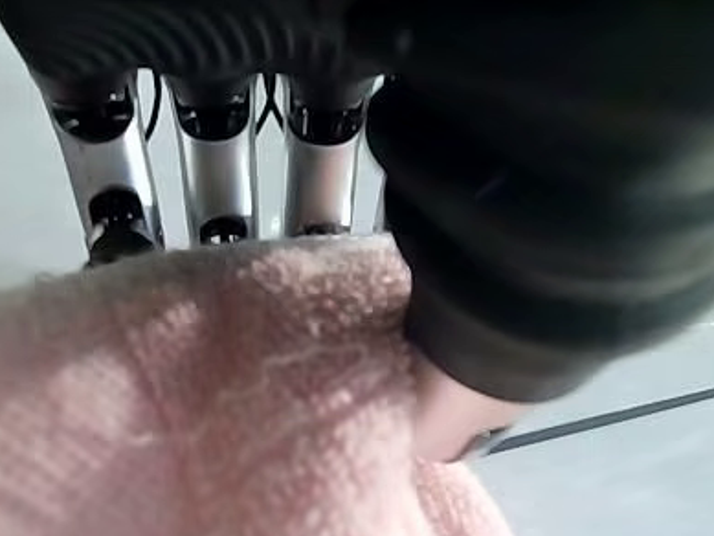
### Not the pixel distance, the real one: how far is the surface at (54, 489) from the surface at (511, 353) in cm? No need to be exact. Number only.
9

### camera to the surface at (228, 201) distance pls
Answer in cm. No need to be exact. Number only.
15

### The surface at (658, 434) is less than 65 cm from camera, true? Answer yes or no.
Yes

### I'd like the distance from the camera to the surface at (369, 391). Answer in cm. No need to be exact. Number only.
11

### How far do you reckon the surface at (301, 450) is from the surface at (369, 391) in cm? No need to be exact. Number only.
2

